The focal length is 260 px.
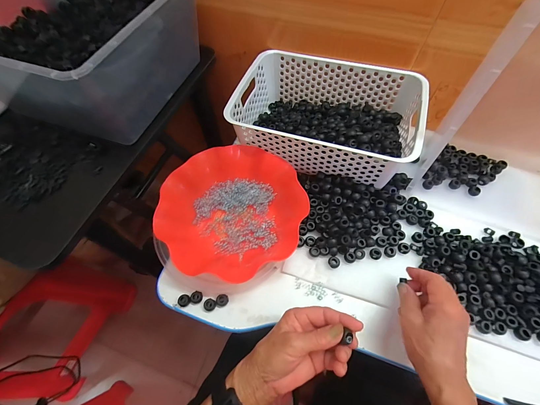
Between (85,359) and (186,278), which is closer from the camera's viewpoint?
(186,278)

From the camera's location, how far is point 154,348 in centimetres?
105.6

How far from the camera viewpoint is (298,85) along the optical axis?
1.787 ft

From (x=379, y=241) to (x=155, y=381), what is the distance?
43.78 inches

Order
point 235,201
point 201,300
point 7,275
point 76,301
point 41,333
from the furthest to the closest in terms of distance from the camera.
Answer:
point 41,333 → point 76,301 → point 7,275 → point 235,201 → point 201,300

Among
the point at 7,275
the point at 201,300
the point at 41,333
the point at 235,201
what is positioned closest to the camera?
the point at 201,300

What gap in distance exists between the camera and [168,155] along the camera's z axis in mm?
590

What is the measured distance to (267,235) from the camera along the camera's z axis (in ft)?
1.402

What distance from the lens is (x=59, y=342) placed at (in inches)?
45.06

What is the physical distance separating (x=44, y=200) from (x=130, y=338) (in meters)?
0.847

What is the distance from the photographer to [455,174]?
1.543 ft

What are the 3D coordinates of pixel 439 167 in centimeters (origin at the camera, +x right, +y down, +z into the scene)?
(30.3, -6.3, 46.2)

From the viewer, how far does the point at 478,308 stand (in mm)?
364

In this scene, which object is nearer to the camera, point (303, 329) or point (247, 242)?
point (303, 329)

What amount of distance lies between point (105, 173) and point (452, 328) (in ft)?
1.611

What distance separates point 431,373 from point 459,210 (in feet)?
0.960

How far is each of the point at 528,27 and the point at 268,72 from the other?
39.0 cm

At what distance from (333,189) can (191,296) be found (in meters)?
0.286

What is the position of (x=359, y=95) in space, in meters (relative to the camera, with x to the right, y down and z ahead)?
(0.180, -0.214, 0.517)

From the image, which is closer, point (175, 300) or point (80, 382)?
point (175, 300)

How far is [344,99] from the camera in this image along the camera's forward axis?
533mm

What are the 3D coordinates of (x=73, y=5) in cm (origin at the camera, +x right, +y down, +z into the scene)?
(-37.0, -37.2, 48.7)

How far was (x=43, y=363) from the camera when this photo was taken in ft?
2.411
